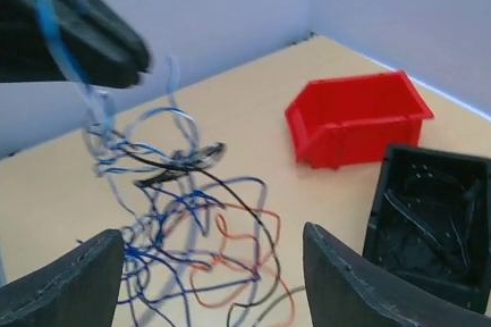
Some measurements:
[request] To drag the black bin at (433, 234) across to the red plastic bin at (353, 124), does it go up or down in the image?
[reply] up
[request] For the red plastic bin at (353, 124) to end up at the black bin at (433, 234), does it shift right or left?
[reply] right
